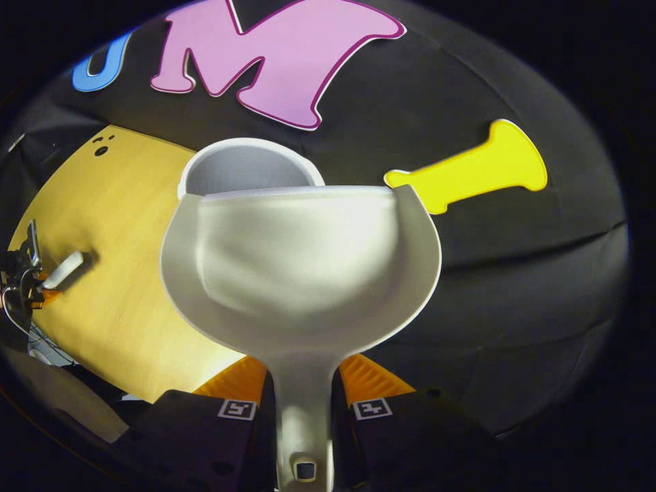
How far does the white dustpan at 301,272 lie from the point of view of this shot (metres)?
0.167 metres
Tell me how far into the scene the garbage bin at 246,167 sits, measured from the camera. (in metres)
0.376 metres
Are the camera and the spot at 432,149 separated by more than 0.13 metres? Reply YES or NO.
YES
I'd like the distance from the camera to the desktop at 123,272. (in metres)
0.331 metres
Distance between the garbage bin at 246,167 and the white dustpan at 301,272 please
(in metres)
0.317 metres
